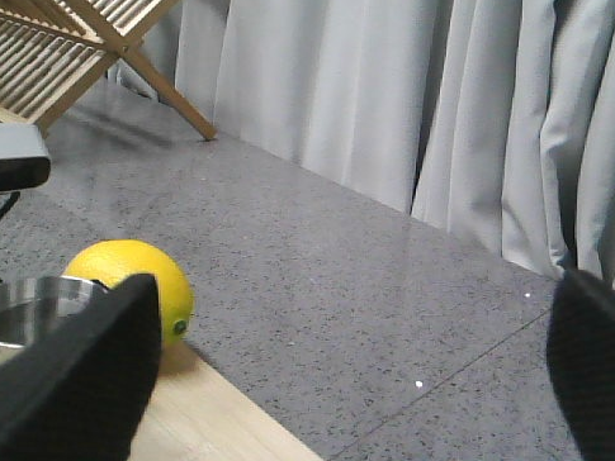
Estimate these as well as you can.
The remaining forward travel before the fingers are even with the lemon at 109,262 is 21.6 cm.
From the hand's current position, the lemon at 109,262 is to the left.
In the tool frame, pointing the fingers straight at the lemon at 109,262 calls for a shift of 14.5 cm left and 11.9 cm down.
